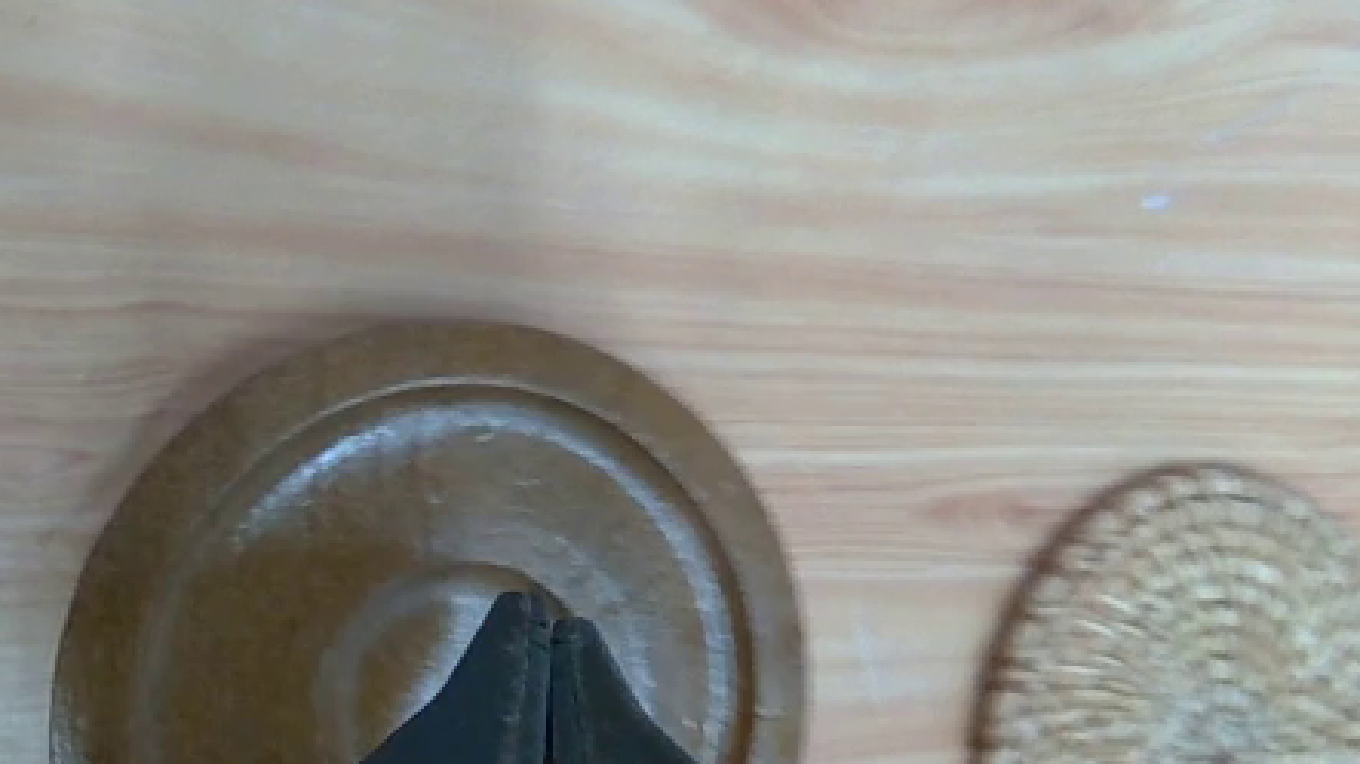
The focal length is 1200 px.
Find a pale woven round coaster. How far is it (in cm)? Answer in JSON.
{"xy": [1198, 685], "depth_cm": 22.3}
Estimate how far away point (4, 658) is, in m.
0.156
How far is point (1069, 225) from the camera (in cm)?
21.8
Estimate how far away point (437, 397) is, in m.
0.166
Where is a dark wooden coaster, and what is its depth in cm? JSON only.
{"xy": [293, 578], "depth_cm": 16.1}
